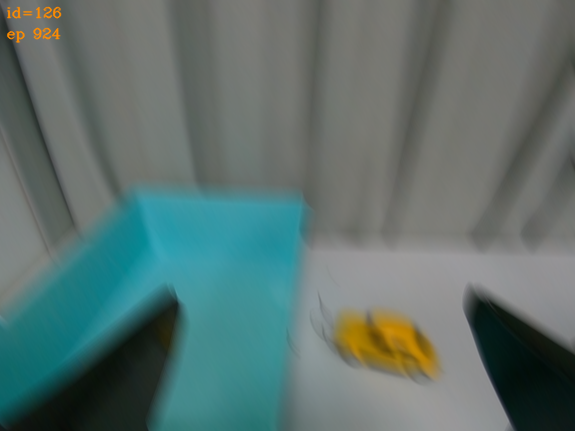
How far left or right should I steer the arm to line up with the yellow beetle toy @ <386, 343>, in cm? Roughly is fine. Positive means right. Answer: 9
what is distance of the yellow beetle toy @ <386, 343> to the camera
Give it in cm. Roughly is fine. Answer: 37
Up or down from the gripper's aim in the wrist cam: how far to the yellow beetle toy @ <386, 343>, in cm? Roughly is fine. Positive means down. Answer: 23
